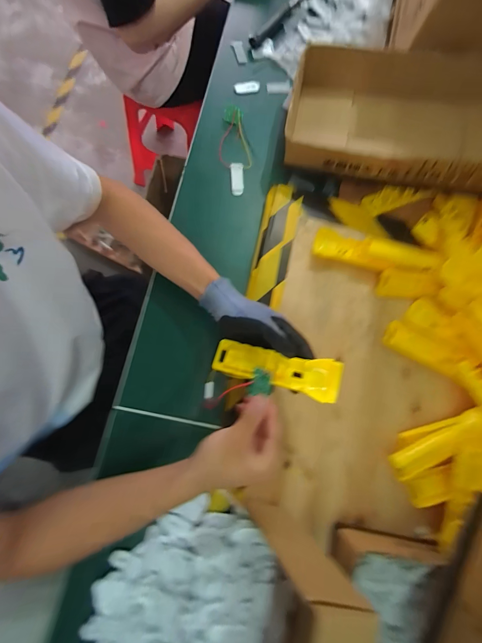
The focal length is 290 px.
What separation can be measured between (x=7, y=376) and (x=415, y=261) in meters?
0.581

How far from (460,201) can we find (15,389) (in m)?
0.736

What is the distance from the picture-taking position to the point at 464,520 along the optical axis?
0.382 meters

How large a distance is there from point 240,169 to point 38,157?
335mm

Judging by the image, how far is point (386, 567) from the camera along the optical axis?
0.368 meters

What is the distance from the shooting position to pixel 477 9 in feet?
1.494

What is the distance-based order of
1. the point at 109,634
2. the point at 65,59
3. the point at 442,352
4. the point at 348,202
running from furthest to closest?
the point at 65,59, the point at 348,202, the point at 442,352, the point at 109,634

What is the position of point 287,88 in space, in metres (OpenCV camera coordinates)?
(0.094, -0.471, 0.579)

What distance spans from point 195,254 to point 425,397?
0.435m

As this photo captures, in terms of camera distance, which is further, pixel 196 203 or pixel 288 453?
pixel 196 203

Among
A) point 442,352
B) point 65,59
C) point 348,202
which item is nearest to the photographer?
point 442,352

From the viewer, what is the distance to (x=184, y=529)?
398mm

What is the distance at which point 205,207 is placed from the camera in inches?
19.84

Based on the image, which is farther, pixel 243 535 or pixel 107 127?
pixel 107 127

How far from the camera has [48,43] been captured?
141.7 cm

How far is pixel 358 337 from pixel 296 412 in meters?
0.164

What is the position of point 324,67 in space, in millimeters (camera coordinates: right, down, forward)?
(158, -478, 539)

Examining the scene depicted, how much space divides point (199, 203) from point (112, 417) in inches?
14.84

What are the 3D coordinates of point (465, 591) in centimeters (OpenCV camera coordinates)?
(24.6, 29.6, 31.4)

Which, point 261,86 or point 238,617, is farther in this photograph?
point 261,86

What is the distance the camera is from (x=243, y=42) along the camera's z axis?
23.23 inches

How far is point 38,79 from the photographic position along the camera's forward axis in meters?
1.373

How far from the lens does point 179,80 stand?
806mm
